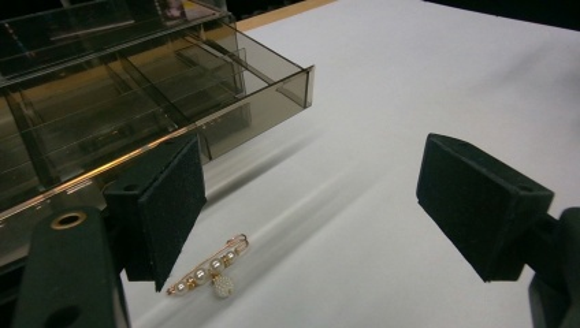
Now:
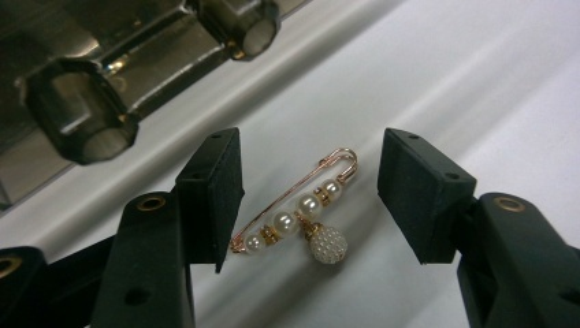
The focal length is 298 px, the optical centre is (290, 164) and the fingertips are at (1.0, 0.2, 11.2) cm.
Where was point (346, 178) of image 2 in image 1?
[241, 251]
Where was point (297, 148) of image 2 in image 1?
[216, 235]
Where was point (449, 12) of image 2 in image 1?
[310, 164]
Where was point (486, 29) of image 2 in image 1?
[328, 172]
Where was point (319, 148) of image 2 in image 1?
[229, 235]
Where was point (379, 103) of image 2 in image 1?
[265, 211]
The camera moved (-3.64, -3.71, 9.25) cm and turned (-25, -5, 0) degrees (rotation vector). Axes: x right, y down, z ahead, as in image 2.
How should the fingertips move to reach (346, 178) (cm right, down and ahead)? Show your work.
Same point in image 1: (241, 251)
Lens distortion: small
Without the rotation = (241, 251) rotated by (25, 5, 0) degrees = (269, 118)
Shift in x = 269 − 346 = -77 px
Pixels from centre = 269 − 290 = -21 px
Depth = (focal length × move right − pixels from centre × move ahead) ÷ shift = (298 × (-3.64) − (-21) × 9.25) ÷ (-77) = (-1084.72 − (-194.25)) ÷ (-77) = -890.47 ÷ (-77) = 11.6 cm
Right of the camera = (x − centre x) × depth ÷ focal length = (346 − 290) × 11.6 ÷ 298 = 2.2 cm
Down from the camera = (y − centre y) × depth ÷ focal length = (178 − 164) × 11.6 ÷ 298 = 0.5 cm
From the fingertips = (right, down, depth) − fingertips = (2.2, 0.5, 11.6) − (1.0, 0.2, 11.2) = (1.2, 0.3, 0.4) cm
Between the fingers? yes
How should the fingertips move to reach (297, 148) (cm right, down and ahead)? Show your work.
Same point in image 1: (216, 235)
Lens distortion: small
Without the rotation = (216, 235) rotated by (25, 5, 0) degrees = (244, 103)
Shift in x = 244 − 297 = -53 px
Pixels from centre = 244 − 290 = -46 px
Depth = (focal length × move right − pixels from centre × move ahead) ÷ shift = (298 × (-3.64) − (-46) × 9.25) ÷ (-53) = (-1084.72 − (-425.5)) ÷ (-53) = -659.22 ÷ (-53) = 12.4 cm
Right of the camera = (x − centre x) × depth ÷ focal length = (297 − 290) × 12.4 ÷ 298 = 0.3 cm
Down from the camera = (y − centre y) × depth ÷ focal length = (148 − 164) × 12.4 ÷ 298 = -0.7 cm
From the fingertips = (right, down, depth) − fingertips = (0.3, -0.7, 12.4) − (1.0, 0.2, 11.2) = (-0.7, -0.9, 1.2) cm
Between the fingers? maybe
